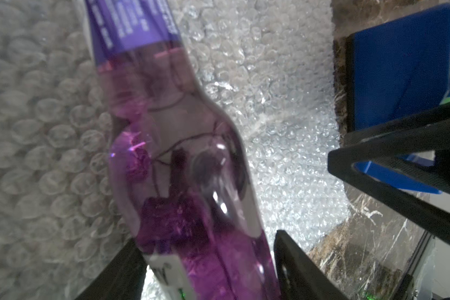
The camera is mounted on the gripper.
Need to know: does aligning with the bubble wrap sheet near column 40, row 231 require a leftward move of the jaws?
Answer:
Yes.
